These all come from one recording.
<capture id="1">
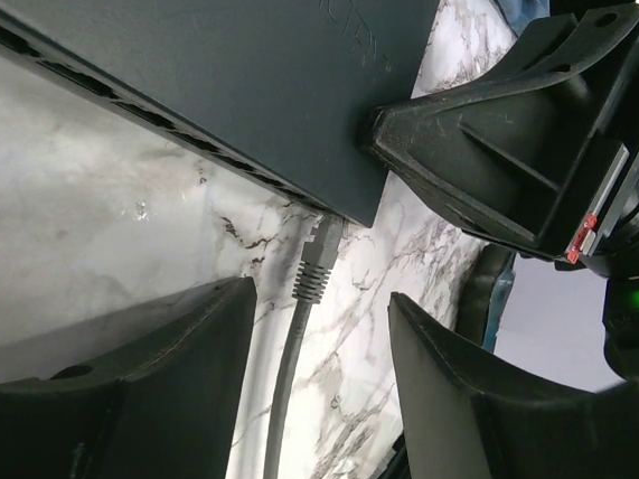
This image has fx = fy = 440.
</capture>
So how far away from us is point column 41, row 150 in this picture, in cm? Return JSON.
{"value_cm": 8.7}
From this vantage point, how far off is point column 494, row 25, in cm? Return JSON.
{"value_cm": 36.0}
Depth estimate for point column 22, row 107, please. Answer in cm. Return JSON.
{"value_cm": 8.3}
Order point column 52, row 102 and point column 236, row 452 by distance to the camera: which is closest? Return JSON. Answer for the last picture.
{"value": "point column 52, row 102"}
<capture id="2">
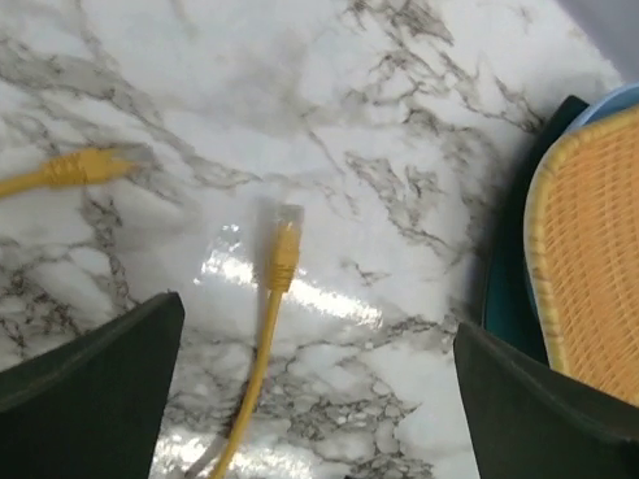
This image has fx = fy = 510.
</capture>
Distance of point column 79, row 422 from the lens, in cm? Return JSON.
{"value_cm": 9.5}
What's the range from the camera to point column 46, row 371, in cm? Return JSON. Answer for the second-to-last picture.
{"value_cm": 9.9}
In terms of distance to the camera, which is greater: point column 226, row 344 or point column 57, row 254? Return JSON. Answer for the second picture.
{"value": "point column 226, row 344"}
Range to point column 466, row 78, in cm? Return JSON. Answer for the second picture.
{"value_cm": 30.3}
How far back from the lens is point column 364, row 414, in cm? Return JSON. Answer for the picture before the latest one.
{"value_cm": 30.3}
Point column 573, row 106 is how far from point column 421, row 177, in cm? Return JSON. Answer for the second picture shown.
{"value_cm": 10.9}
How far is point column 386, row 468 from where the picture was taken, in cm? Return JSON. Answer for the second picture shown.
{"value_cm": 30.8}
